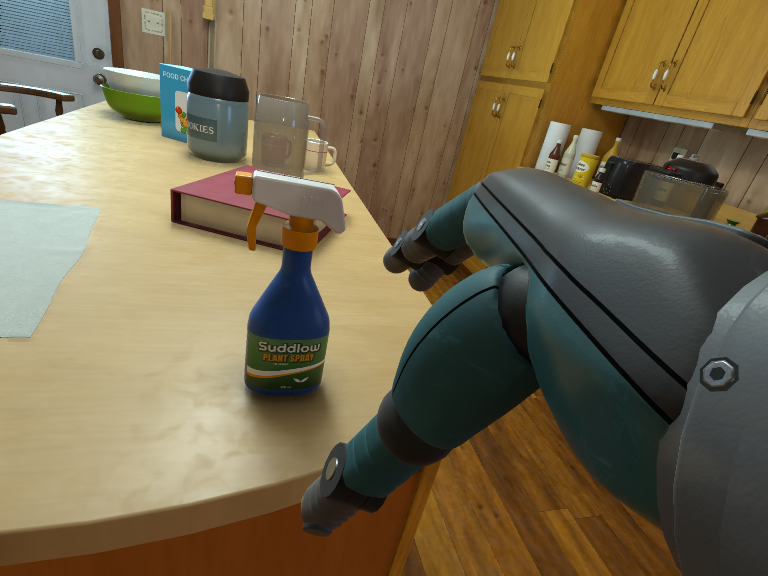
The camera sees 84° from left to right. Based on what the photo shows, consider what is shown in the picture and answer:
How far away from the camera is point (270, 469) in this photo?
0.367 metres

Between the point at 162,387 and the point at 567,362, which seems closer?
the point at 567,362

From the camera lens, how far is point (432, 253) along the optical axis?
0.185 meters

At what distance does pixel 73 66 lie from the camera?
2537mm

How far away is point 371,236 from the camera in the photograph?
94.5cm

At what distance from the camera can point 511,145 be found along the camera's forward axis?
2.697 m

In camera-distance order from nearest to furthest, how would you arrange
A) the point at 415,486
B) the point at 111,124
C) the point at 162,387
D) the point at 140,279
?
the point at 162,387 < the point at 415,486 < the point at 140,279 < the point at 111,124

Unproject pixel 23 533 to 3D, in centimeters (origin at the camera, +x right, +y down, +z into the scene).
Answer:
(-24.3, 16.6, 28.9)

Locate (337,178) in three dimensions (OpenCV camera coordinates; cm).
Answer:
(-15.0, -35.2, 137.5)

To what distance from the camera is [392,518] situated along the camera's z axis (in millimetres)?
525

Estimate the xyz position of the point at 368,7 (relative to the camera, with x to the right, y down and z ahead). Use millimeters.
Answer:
(-100, -1816, 2765)

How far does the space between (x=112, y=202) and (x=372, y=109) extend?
254.0 cm

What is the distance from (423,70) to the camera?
3.028 m

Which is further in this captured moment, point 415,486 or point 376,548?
point 376,548

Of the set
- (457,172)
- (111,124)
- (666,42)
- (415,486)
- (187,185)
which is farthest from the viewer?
(457,172)

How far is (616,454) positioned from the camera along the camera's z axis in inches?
2.39

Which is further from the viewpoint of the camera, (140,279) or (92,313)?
(140,279)

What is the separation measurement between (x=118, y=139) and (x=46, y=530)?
1.284 metres

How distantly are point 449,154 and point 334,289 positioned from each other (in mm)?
2944

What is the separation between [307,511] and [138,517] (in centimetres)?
25.1

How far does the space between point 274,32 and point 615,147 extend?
7.159 feet

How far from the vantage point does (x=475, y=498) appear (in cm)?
148.7

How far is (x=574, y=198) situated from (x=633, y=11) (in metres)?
2.838
